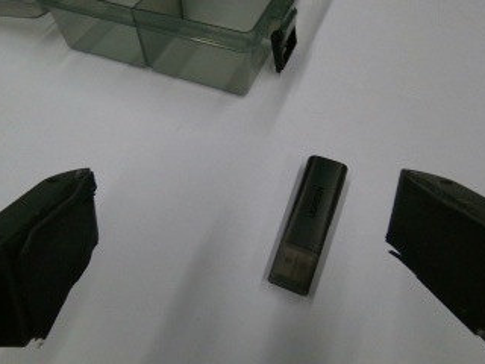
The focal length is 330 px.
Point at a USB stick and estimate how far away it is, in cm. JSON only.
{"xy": [309, 222], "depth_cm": 13.7}
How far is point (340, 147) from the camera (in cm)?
16.5
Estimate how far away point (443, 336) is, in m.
0.119
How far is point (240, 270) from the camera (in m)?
0.134
